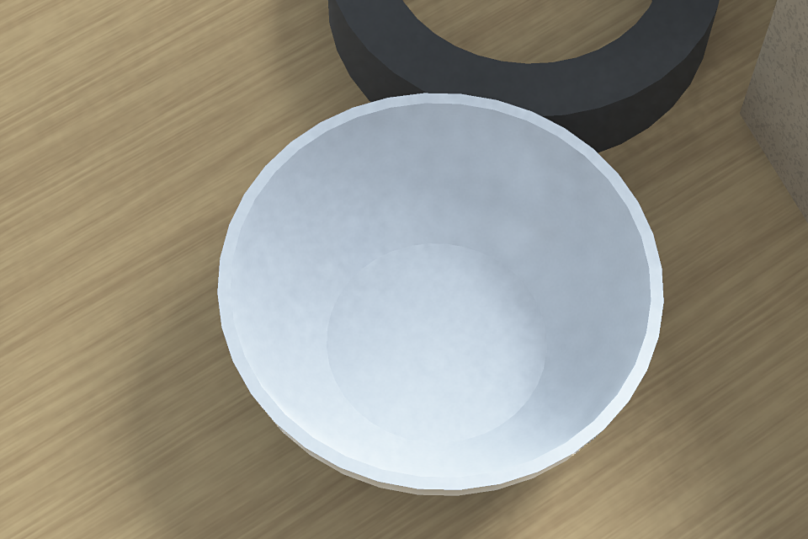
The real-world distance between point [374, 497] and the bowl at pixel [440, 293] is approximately 5.7 cm.
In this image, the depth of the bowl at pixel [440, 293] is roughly 45.7 cm.
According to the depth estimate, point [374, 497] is 43.6 cm from the camera.
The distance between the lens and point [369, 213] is 46.0 cm.
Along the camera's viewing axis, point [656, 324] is 41.7 cm out.
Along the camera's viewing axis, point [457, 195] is 46.1 cm out.
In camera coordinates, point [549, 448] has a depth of 42.0 cm.
